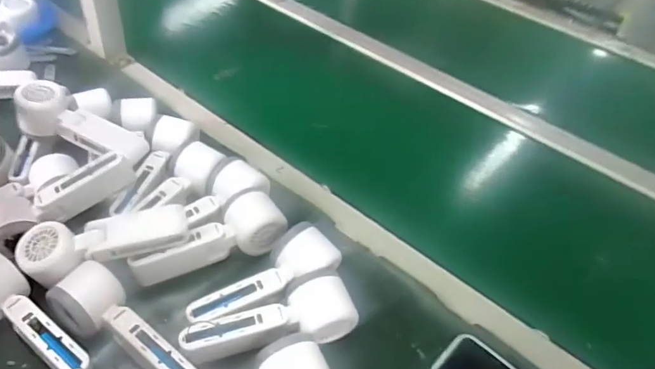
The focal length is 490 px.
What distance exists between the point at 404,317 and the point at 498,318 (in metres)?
0.095

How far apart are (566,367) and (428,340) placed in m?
0.130

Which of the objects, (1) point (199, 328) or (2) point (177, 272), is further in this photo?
(2) point (177, 272)

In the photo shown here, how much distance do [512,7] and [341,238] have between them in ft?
2.381

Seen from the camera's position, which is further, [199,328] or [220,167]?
[220,167]

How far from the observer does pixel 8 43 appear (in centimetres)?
64.5

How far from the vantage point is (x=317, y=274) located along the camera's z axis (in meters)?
0.481

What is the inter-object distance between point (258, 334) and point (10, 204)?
298 millimetres

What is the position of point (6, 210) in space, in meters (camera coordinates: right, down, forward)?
(-0.337, 0.027, 0.461)

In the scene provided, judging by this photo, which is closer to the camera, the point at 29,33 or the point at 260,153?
the point at 260,153

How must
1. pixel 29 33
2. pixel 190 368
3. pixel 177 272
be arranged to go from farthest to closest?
pixel 29 33, pixel 177 272, pixel 190 368

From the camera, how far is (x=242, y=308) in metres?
0.446

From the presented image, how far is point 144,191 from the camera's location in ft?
1.723

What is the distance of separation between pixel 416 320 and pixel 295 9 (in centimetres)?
65.5

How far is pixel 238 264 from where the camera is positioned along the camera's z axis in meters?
0.513

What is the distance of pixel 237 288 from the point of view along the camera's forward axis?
455 millimetres

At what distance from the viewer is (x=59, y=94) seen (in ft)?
1.753

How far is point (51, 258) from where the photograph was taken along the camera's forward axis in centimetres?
43.0

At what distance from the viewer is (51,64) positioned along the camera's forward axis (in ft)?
2.318

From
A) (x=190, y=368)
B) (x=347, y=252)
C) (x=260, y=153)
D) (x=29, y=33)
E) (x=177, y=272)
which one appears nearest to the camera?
(x=190, y=368)

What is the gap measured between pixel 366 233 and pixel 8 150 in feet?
1.425

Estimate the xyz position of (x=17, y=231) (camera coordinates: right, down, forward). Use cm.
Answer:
(-31.9, 4.8, 45.4)

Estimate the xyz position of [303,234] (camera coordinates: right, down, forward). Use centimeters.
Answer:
(-2.7, 5.2, 49.9)
